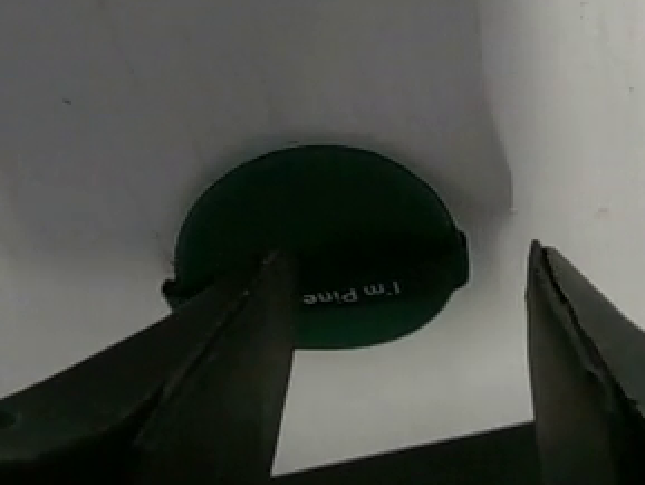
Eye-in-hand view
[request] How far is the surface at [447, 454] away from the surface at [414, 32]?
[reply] About 0.117 metres.
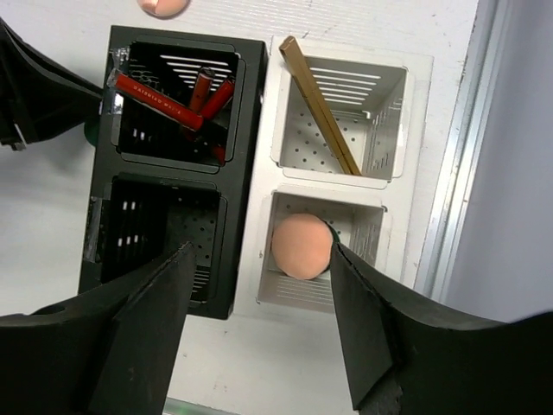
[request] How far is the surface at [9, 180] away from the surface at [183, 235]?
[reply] About 0.212 metres.
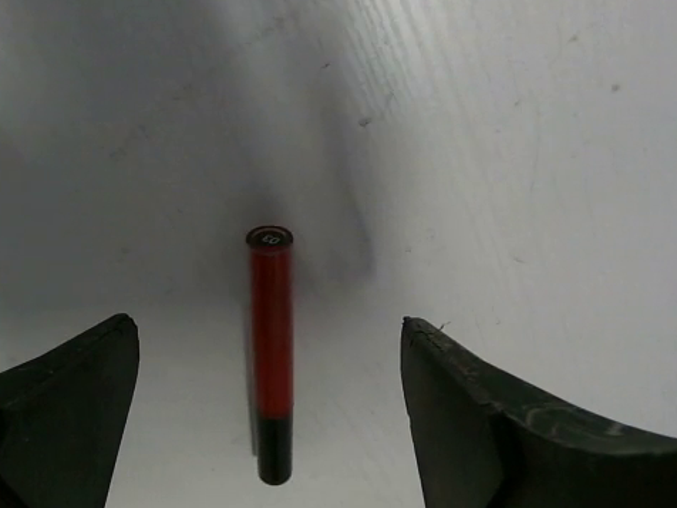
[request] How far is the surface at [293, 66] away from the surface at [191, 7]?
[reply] About 0.026 metres.
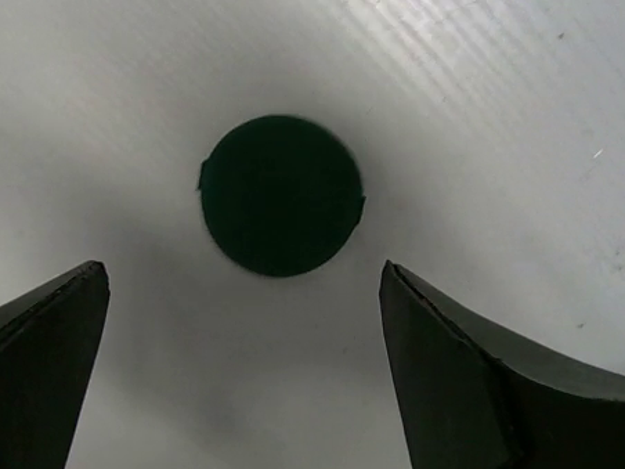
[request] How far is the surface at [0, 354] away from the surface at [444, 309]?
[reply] About 0.082 metres.
